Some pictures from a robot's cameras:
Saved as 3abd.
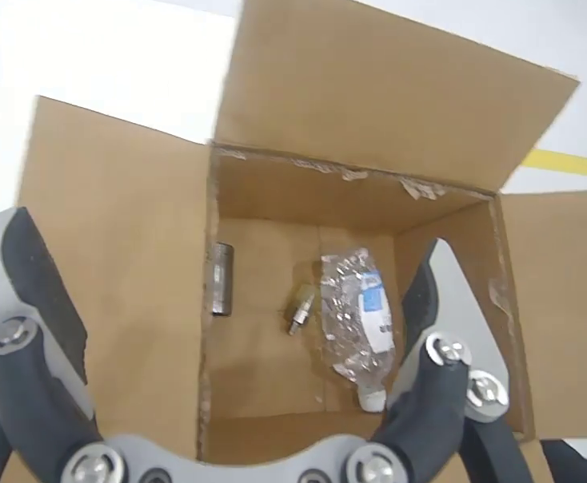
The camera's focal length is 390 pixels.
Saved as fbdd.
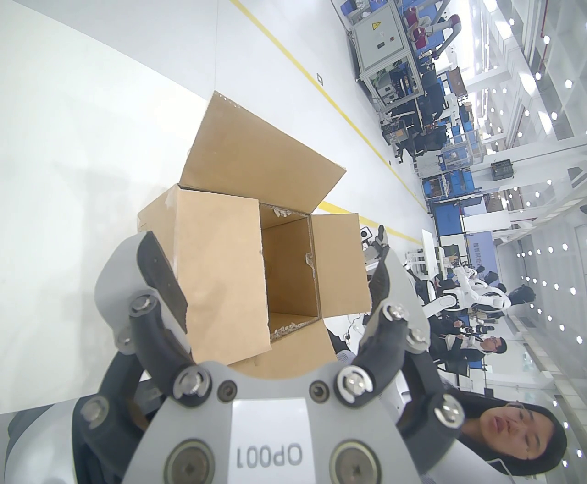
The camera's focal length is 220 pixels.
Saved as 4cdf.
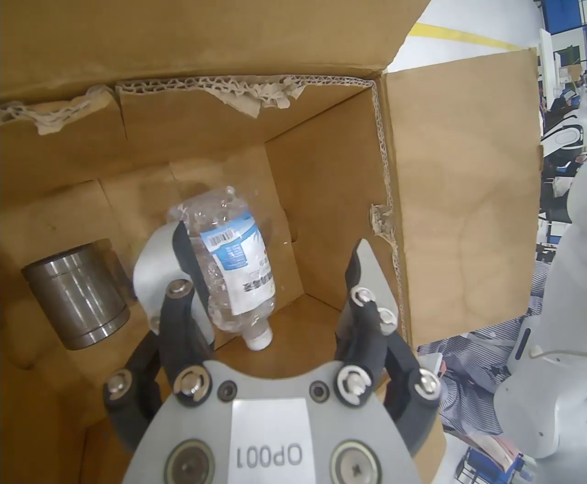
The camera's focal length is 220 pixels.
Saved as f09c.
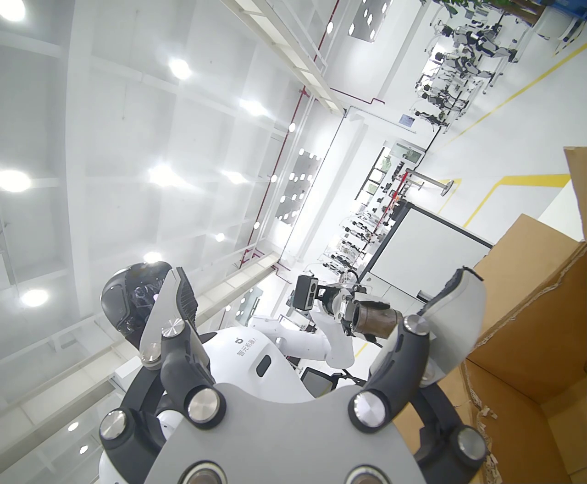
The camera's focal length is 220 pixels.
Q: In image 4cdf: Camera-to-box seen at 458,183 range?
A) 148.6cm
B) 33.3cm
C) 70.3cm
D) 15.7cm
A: D) 15.7cm
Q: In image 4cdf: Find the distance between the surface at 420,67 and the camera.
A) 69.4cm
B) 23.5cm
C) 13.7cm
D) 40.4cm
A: C) 13.7cm
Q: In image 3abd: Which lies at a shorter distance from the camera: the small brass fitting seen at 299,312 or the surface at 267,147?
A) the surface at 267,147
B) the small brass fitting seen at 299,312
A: A) the surface at 267,147
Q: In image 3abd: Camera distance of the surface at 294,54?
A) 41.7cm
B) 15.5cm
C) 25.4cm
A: C) 25.4cm
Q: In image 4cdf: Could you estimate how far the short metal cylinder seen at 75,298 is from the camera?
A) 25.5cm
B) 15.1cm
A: B) 15.1cm
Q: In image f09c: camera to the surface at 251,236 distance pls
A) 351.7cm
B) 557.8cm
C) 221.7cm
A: B) 557.8cm
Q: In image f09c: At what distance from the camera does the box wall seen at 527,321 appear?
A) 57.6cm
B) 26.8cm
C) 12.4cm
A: B) 26.8cm
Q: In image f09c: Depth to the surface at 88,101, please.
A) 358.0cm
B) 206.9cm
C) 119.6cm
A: B) 206.9cm
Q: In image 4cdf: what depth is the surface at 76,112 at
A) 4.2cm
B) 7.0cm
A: B) 7.0cm
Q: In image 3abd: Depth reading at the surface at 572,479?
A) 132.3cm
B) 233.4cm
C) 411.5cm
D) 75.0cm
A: D) 75.0cm
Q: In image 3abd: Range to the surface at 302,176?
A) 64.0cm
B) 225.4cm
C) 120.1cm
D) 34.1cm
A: D) 34.1cm
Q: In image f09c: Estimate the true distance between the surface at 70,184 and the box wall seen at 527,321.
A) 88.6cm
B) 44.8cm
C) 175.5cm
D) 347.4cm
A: D) 347.4cm
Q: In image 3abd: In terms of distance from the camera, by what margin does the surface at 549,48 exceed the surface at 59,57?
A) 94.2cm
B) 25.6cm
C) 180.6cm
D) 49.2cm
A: C) 180.6cm
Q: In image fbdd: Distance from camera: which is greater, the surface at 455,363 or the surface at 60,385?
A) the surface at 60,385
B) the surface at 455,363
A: B) the surface at 455,363
